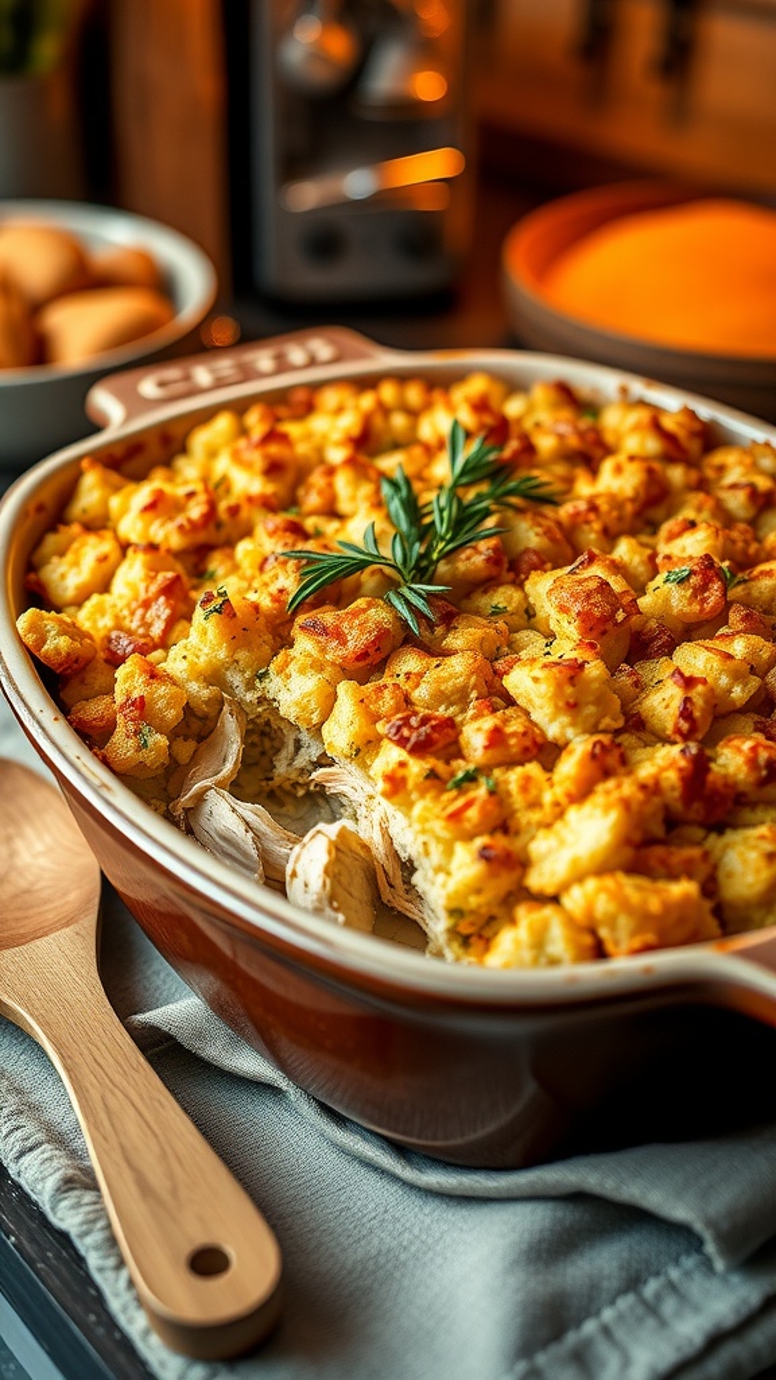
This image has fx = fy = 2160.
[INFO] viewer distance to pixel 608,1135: 64.2 cm
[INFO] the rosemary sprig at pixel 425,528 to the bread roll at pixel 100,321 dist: 28.3 cm
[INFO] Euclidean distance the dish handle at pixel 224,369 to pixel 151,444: 5.9 cm
